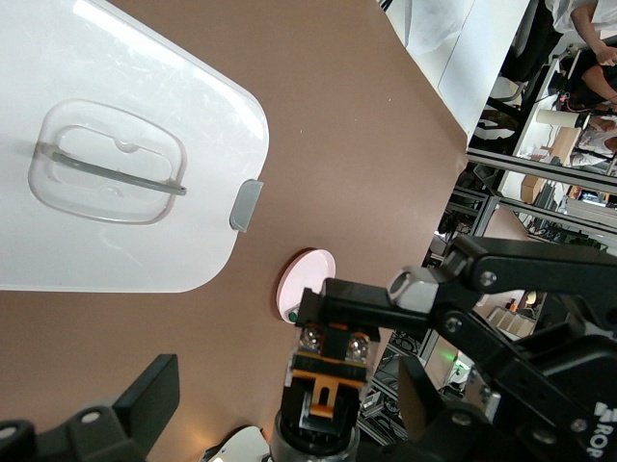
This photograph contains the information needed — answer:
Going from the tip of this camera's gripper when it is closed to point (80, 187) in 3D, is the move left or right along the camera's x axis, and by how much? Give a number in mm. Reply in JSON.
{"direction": "left", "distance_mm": 180}

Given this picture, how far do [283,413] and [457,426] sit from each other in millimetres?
50

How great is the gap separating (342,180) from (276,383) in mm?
525

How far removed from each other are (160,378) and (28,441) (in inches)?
1.62

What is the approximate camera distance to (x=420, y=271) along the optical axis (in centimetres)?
10.9

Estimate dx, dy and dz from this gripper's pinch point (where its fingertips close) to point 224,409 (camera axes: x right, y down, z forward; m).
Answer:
(-0.179, 0.316, 0.641)

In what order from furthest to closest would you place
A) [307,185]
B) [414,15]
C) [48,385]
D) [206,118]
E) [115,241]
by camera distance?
[414,15], [307,185], [48,385], [206,118], [115,241]

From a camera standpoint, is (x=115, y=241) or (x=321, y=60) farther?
(x=321, y=60)

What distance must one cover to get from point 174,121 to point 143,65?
0.053 meters

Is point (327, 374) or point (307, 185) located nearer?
point (327, 374)

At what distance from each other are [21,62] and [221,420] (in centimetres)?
76.4

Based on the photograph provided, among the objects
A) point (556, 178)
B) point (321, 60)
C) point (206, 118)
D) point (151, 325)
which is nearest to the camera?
point (206, 118)

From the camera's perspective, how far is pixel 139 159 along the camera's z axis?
0.333m

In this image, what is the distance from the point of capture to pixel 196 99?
0.353m

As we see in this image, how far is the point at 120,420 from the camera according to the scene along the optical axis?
4.36 inches

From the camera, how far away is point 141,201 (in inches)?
13.73

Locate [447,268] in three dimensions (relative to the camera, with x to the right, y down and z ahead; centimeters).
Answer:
(4.0, 1.0, 10.9)

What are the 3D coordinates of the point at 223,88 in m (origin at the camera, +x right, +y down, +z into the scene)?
(-0.088, -0.146, 0.369)

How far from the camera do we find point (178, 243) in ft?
1.299

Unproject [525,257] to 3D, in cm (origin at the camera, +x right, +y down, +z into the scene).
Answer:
(5.8, 0.6, 10.1)

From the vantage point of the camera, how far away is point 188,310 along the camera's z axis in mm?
635

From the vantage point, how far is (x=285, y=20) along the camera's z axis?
575 mm

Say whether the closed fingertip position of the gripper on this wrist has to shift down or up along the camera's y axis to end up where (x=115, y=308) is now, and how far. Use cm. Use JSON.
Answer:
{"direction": "down", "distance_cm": 4.3}

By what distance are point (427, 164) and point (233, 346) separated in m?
0.764

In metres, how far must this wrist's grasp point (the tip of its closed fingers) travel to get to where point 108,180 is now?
0.252

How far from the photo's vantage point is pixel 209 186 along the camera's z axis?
0.398 meters

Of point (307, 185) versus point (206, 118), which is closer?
point (206, 118)
